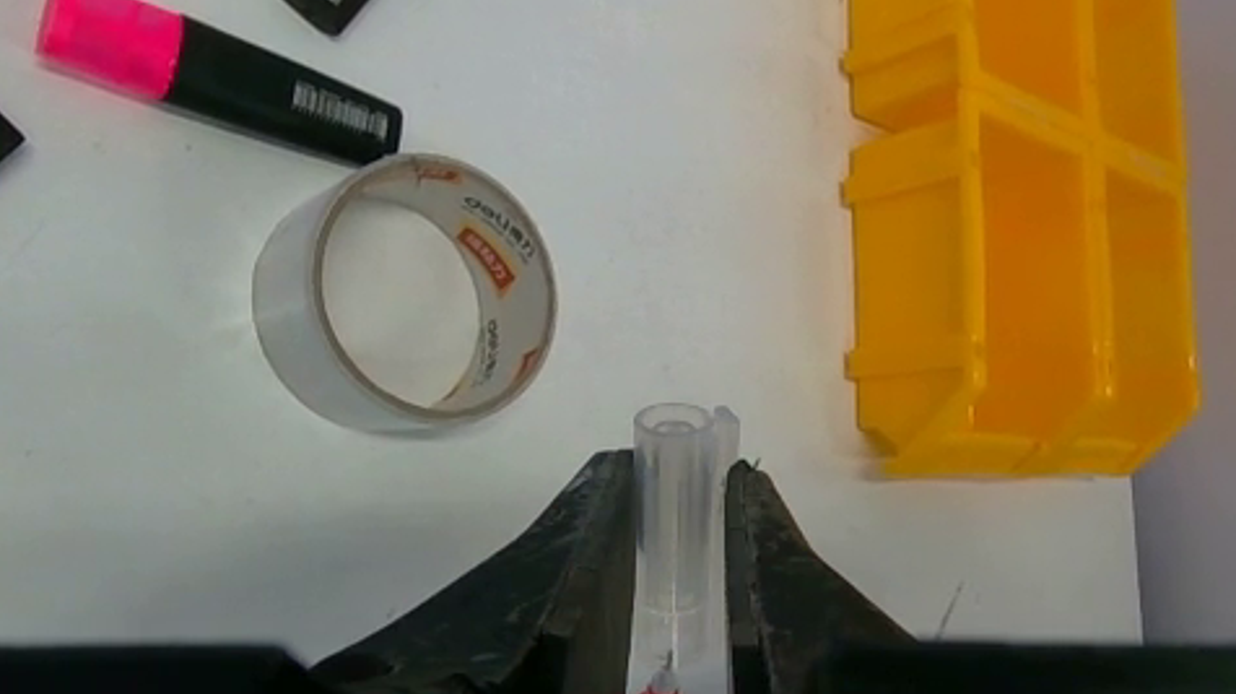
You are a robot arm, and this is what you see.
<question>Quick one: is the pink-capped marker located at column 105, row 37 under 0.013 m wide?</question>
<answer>No.</answer>
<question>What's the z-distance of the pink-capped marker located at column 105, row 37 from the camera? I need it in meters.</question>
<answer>~0.281 m.</answer>
